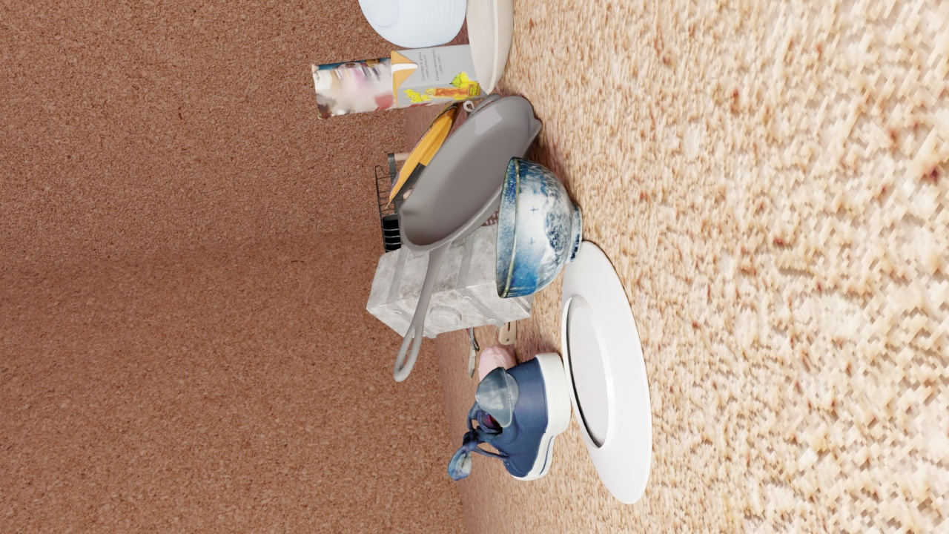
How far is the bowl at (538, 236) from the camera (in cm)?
55.3
